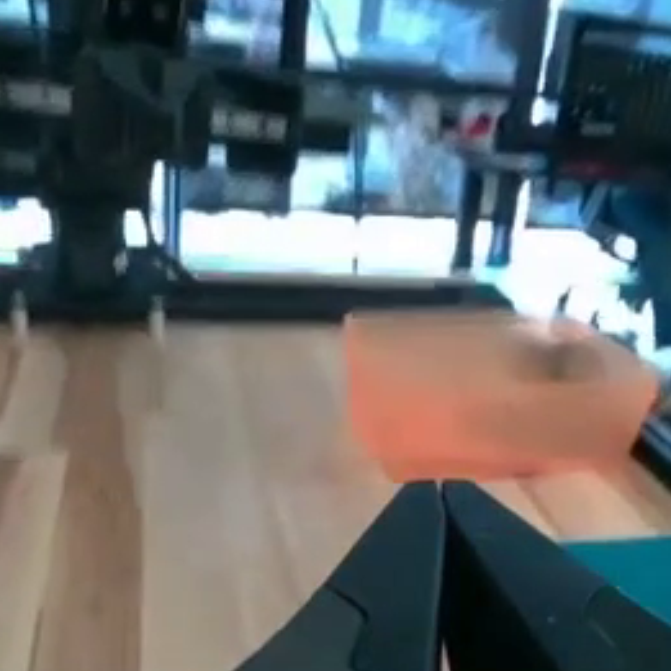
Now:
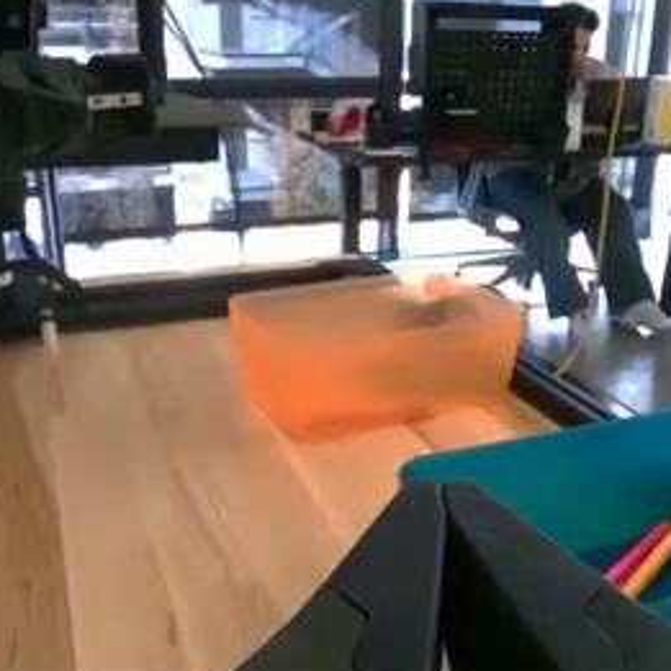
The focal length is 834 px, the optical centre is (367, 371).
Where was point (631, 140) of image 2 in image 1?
out of view
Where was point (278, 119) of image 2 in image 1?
[402, 107]
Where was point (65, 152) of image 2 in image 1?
[194, 147]
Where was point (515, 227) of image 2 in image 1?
[633, 251]
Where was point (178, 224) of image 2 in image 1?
[293, 204]
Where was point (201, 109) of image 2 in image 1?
[334, 100]
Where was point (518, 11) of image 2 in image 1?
[667, 31]
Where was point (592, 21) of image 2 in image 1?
out of view
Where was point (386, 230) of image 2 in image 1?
[501, 234]
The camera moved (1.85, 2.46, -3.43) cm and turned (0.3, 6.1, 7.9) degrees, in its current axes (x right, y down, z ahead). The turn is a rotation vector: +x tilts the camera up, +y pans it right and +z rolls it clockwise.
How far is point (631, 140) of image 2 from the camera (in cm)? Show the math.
Same point in image 1: out of view, so can't triangulate
Depth ≈ 283.5 cm
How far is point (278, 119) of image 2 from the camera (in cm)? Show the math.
Same point in image 1: (402, 107)
Lens distortion: small
Corrected for the turn = (402, 107) rotated by (-0.3, -6.1, -7.9) degrees = (277, 115)
Parallax in y = 115 − 119 = -4 px, too small to triangulate
Depth ≈ 364.6 cm
